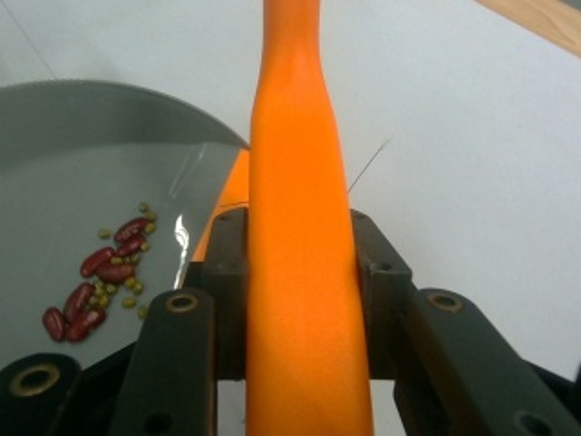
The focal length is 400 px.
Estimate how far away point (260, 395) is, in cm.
7.1
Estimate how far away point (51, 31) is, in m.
0.27
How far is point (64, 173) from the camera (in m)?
0.21
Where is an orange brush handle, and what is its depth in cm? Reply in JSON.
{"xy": [305, 346], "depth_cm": 7.3}
